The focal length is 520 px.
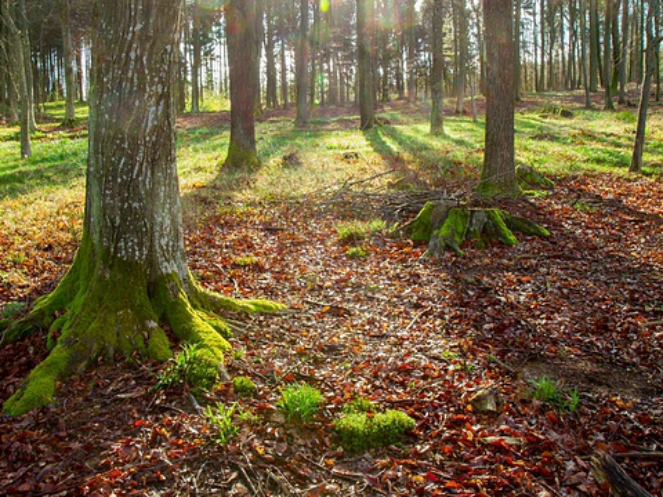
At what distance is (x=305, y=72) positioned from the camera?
87.8ft

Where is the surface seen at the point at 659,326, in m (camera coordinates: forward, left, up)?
(5.65, -3.48, -0.83)

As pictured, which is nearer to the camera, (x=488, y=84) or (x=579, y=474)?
(x=579, y=474)

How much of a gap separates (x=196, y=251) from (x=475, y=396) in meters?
5.16

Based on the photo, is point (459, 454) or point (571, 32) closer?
point (459, 454)

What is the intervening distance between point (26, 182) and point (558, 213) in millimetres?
12475

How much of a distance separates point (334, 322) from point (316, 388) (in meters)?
1.45

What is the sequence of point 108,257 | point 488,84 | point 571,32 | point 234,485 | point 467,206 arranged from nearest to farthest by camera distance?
point 234,485
point 108,257
point 467,206
point 488,84
point 571,32

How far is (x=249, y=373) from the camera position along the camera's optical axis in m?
4.64

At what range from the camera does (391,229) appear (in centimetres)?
933

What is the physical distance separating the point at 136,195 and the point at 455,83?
4275cm

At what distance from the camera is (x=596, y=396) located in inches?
176

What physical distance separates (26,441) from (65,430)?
0.26 metres

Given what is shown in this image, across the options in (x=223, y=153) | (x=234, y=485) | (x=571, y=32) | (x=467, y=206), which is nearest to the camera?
(x=234, y=485)

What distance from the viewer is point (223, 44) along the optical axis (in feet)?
175

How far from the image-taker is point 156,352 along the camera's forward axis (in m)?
4.61

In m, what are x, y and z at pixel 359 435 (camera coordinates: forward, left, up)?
(3.84, -0.21, -1.38)

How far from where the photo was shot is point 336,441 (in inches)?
153

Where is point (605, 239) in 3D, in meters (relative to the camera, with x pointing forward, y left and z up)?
(8.56, -4.42, 0.14)

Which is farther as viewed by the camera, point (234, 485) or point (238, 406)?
point (238, 406)

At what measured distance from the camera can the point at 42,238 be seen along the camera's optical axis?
27.2 feet

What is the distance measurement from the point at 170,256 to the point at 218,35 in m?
51.5

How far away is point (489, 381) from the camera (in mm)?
4673
